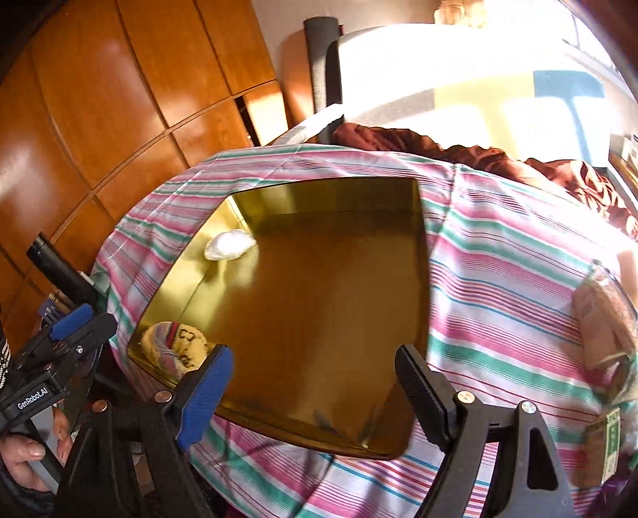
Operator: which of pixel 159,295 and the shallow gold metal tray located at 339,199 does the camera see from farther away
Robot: The shallow gold metal tray located at 339,199
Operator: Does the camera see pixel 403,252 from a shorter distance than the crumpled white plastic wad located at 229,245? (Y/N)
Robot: Y
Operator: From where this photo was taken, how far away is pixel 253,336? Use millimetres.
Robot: About 235 millimetres
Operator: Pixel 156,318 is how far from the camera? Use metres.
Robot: About 0.24 metres
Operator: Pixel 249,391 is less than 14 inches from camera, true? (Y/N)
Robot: Y
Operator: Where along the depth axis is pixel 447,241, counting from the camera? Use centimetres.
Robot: About 25 centimetres
